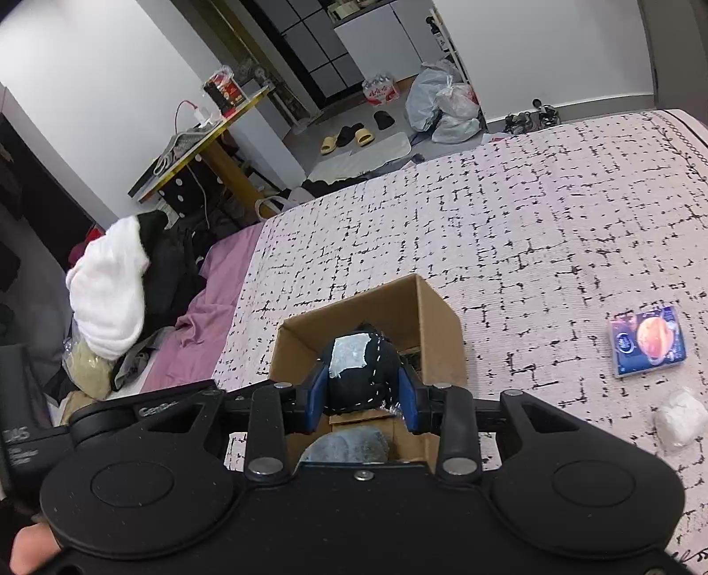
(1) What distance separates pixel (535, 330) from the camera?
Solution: 28.4 cm.
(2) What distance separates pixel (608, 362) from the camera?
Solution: 22.9 cm.
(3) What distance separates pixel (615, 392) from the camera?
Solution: 21.0 cm.
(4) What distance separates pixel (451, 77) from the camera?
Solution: 125.5 cm.
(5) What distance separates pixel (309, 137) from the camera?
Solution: 253.4 cm.
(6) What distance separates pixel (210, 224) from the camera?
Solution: 136.6 cm.
